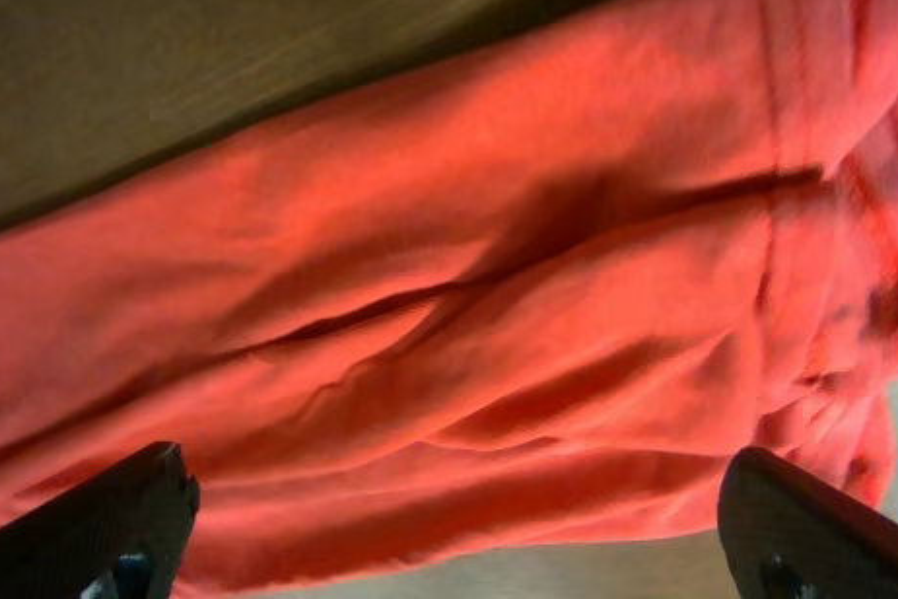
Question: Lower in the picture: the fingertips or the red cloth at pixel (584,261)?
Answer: The fingertips.

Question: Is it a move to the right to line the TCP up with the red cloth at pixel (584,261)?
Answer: Yes.

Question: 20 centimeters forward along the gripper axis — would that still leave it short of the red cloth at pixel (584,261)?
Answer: No.

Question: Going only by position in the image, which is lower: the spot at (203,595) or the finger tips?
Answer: The spot at (203,595).

